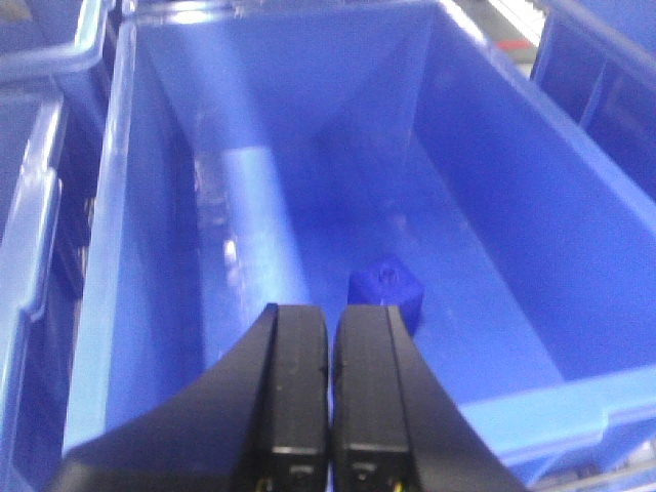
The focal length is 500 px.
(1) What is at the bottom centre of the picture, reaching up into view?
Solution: Black gripper fingers
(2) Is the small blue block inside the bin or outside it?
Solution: Inside
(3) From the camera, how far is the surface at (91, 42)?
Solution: 43.5 cm
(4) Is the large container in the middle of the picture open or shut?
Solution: Open
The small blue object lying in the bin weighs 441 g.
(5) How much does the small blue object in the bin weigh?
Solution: The small blue object weighs 441 g.
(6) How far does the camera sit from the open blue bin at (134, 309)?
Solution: 30.6 cm
